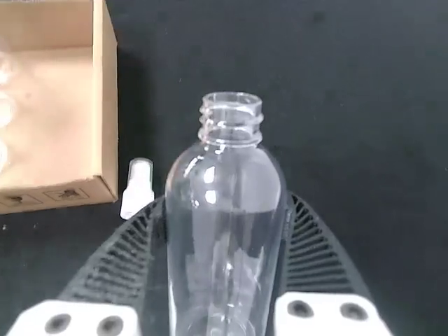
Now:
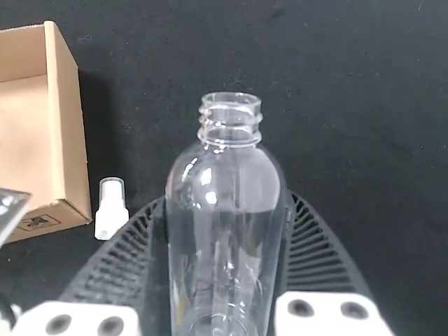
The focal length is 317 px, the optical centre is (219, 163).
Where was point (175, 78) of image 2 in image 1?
[211, 68]
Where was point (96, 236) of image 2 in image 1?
[121, 216]
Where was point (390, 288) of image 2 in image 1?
[396, 300]
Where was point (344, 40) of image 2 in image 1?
[381, 53]
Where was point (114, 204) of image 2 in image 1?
[141, 185]
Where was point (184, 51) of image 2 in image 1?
[222, 43]
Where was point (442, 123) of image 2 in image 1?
out of view
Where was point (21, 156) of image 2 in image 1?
[55, 125]
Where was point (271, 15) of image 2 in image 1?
[312, 18]
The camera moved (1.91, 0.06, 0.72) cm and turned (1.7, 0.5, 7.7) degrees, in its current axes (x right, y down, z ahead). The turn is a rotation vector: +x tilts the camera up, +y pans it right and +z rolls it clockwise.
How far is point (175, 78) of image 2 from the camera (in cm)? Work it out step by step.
In image 1: (211, 68)
Lens distortion: small
Corrected for the turn = (211, 68) rotated by (-1.7, -0.5, -7.7) degrees = (196, 80)
Parallax in x = 196 − 175 = 21 px
Pixels from centre = 196 − 219 = -23 px
Depth = (focal length × move right − pixels from centre × move ahead) / parallax = (317 × 1.91 − (-23) × 0.72) / 21 = (605.47 − (-16.56)) / 21 = 622.03 / 21 = 29.6 cm
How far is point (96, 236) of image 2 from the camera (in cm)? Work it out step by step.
In image 1: (121, 216)
Lens distortion: small
Corrected for the turn = (121, 216) rotated by (-1.7, -0.5, -7.7) degrees = (126, 239)
Parallax in x = 126 − 96 = 30 px
Pixels from centre = 126 − 219 = -93 px
Depth = (focal length × move right − pixels from centre × move ahead) / parallax = (317 × 1.91 − (-93) × 0.72) / 30 = (605.47 − (-66.96)) / 30 = 672.43 / 30 = 22.4 cm
